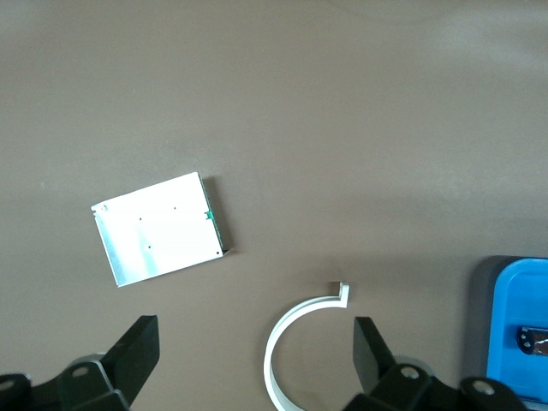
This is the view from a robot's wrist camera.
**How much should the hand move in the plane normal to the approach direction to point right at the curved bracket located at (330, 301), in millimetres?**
right 71 mm, down 62 mm

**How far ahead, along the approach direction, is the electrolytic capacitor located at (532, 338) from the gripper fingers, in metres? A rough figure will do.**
0.20 m

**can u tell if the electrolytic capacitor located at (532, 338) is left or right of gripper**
right

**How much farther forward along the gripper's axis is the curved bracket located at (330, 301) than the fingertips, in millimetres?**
210 mm

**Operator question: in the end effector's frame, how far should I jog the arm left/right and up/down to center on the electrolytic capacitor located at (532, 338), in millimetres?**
right 295 mm, down 100 mm

